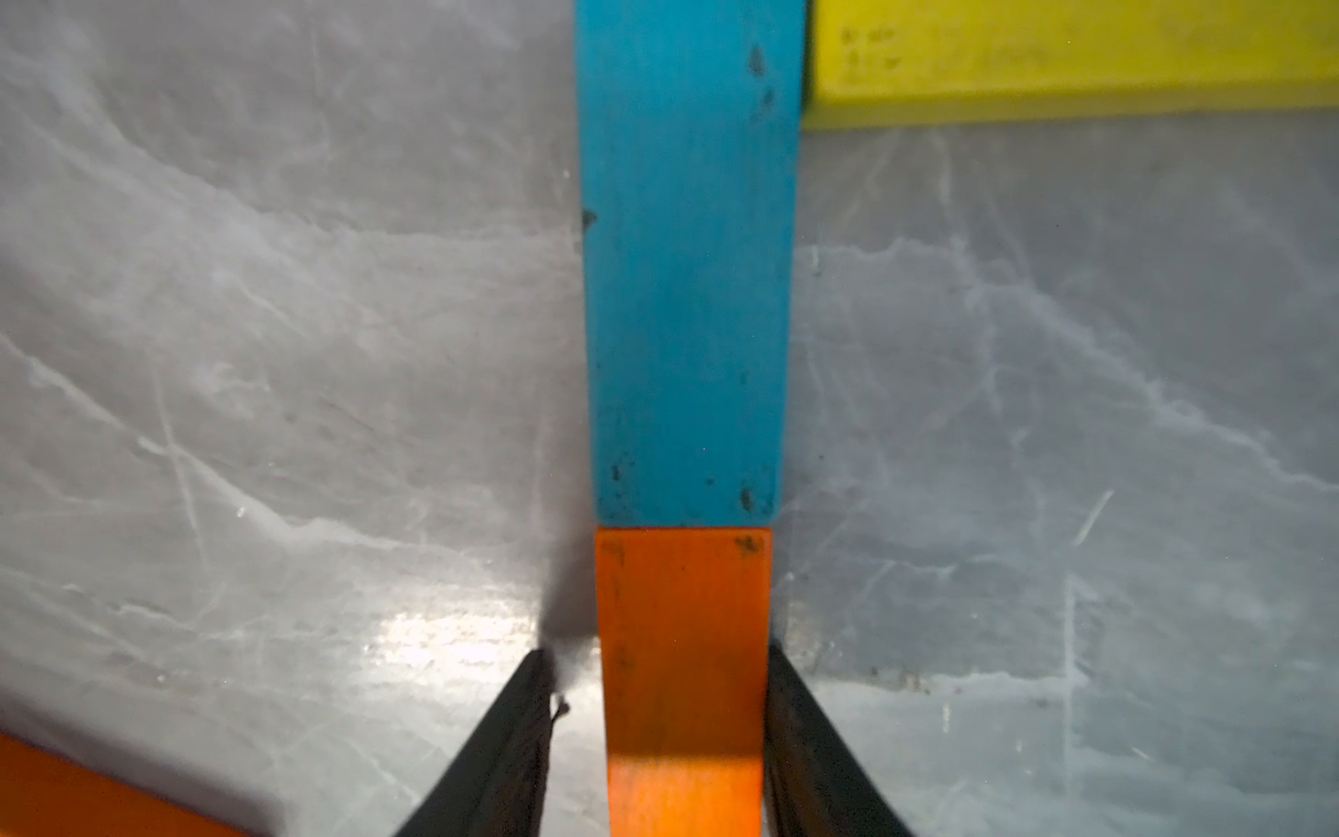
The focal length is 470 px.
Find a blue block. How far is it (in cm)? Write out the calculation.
Location: (690, 71)
Edge pixels: (584, 263), (790, 263)
Span in pixels = 790 - 584 = 206 px
Real span ≈ 2.9 cm
Distance from the camera = focal length * real span / span in pixels = 470 * 2.9 / 206 = 6.6 cm
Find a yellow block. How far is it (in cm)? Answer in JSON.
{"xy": [909, 62], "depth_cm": 6.0}
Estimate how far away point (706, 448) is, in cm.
7.2
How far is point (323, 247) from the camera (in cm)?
8.1
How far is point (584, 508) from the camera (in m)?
0.091
